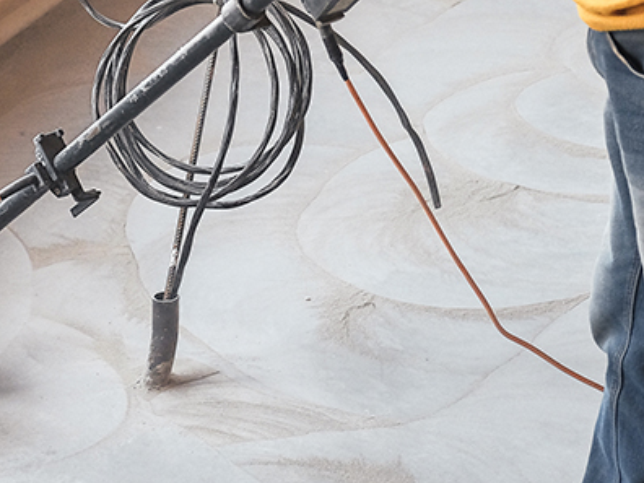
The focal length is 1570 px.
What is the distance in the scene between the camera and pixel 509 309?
2815 mm

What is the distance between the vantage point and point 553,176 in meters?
3.25

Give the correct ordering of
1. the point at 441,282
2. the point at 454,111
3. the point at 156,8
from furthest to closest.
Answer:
1. the point at 454,111
2. the point at 441,282
3. the point at 156,8

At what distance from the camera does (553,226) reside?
3.07 m

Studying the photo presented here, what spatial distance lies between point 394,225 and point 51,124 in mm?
835

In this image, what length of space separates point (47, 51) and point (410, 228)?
3.74ft

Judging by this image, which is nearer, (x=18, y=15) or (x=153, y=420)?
(x=153, y=420)

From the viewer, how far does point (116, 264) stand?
294cm

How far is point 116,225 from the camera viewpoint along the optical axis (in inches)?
121

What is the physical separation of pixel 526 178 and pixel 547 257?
0.31 m

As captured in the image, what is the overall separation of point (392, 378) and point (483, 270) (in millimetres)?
387

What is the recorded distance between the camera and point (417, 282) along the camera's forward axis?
2.89 metres

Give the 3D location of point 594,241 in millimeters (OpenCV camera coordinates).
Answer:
(517, 1, 3028)

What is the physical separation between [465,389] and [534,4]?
5.48ft

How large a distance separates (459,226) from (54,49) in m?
1.20

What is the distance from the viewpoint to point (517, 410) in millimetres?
2550

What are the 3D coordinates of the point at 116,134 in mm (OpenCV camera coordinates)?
(-290, -151, 2206)

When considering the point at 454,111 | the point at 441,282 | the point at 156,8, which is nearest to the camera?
the point at 156,8

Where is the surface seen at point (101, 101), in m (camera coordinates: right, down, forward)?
(-0.34, -0.22, 2.44)

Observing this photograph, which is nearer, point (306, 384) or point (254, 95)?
point (306, 384)

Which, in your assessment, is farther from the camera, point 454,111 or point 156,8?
point 454,111

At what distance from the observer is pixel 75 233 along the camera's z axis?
9.96 ft

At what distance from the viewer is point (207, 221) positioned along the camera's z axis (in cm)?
309
